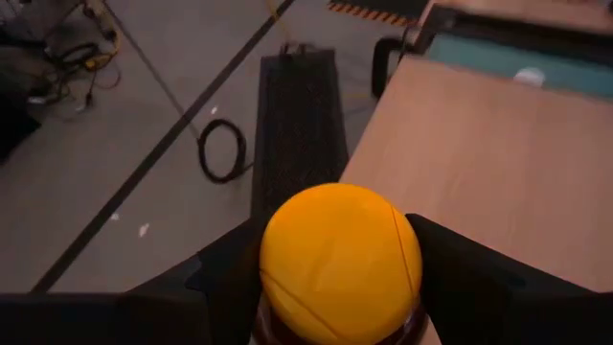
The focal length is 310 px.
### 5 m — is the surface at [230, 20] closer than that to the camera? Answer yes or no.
Yes

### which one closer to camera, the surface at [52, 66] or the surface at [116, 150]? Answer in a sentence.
It looks like the surface at [116, 150] is nearer.

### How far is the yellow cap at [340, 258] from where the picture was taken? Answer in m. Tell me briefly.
About 0.08 m.

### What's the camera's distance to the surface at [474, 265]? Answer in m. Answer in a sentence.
Its depth is about 0.07 m.

